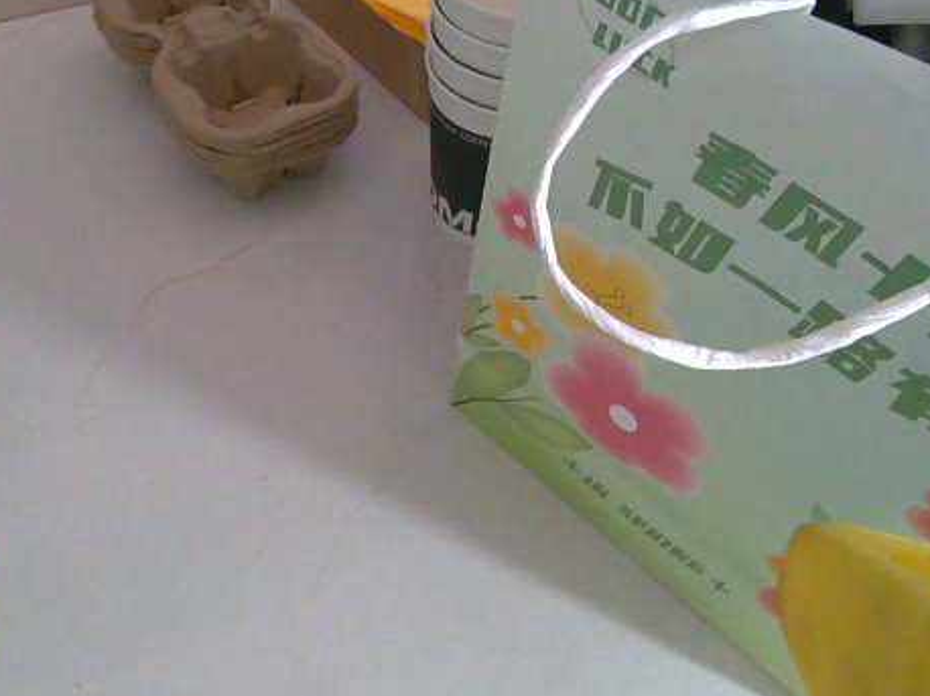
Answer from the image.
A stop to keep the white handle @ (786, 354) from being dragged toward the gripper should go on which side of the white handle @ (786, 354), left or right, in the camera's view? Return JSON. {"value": "left"}
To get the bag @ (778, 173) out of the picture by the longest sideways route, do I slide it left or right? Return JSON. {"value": "left"}
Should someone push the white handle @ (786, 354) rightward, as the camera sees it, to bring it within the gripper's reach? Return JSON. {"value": "no"}
